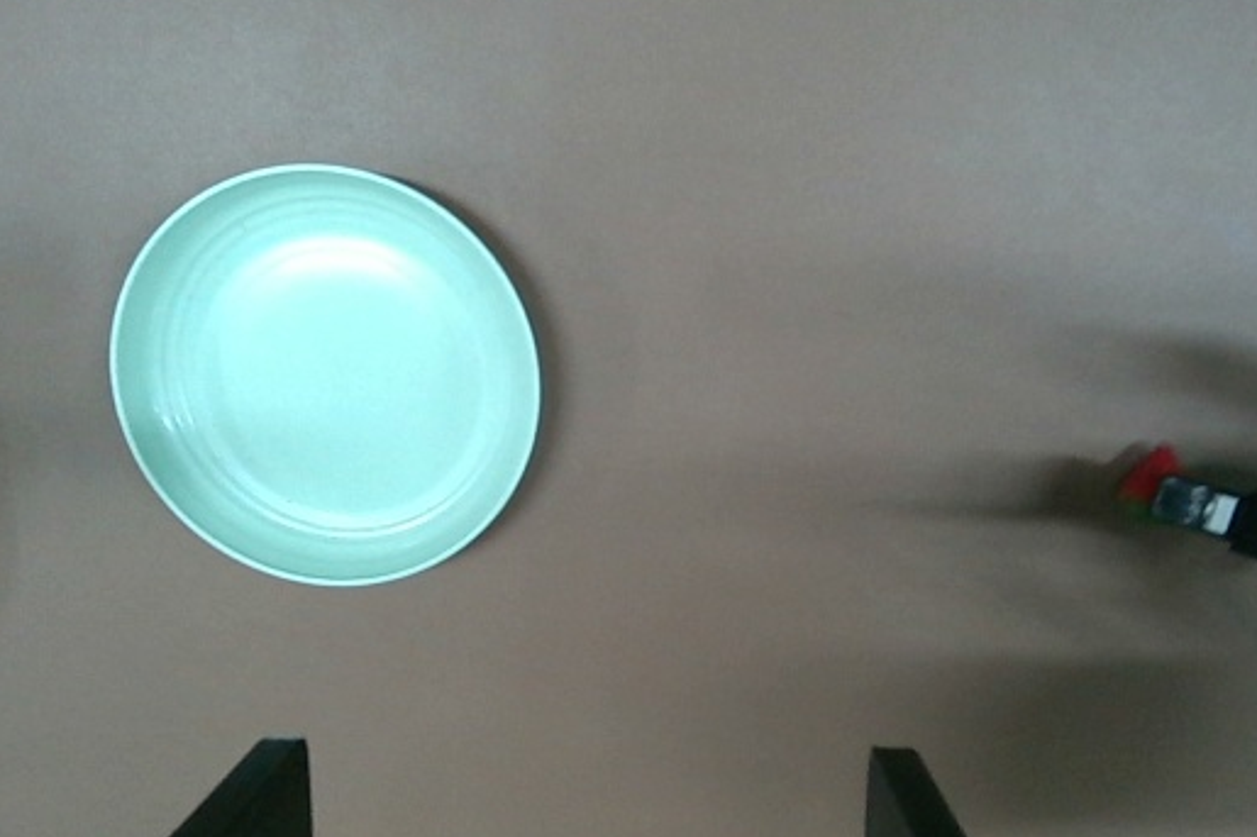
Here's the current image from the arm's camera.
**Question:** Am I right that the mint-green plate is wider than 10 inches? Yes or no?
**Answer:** no

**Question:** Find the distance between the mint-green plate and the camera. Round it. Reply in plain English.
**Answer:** The camera is 18 inches from the mint-green plate.

